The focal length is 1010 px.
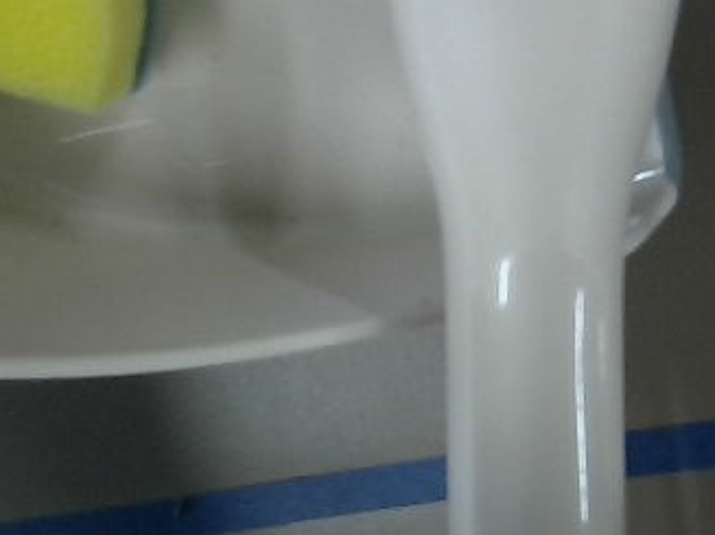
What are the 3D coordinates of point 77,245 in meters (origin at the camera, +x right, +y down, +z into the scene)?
(-0.050, -0.004, 0.189)

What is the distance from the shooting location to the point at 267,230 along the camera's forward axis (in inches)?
7.22

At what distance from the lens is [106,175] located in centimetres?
18.6

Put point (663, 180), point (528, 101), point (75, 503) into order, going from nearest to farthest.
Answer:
point (528, 101) < point (663, 180) < point (75, 503)

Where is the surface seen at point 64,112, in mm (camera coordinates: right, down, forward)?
(-51, -27, 184)

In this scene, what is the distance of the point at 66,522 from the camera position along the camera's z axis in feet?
0.737

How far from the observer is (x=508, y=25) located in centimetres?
11.7

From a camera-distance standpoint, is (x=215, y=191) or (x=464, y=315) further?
(x=215, y=191)

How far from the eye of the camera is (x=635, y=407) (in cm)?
18.9

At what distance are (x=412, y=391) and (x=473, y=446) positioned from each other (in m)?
0.073

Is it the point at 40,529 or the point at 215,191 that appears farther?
the point at 40,529

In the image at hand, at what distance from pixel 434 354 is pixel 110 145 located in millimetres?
70

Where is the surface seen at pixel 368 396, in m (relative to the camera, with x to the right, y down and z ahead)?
(0.002, 0.026, 0.200)

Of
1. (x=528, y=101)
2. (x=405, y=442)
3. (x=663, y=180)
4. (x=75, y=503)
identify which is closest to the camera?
(x=528, y=101)

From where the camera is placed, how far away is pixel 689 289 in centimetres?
18.0

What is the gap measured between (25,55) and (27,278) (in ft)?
0.130

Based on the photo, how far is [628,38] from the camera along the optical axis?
11.8cm

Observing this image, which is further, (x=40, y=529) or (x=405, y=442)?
(x=40, y=529)

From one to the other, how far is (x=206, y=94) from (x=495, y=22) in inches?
2.95

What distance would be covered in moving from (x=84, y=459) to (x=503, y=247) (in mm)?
131

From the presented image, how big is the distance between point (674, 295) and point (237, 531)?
0.104 m

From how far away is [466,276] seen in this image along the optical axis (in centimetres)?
12.4

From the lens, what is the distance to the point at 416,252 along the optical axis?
0.181 metres
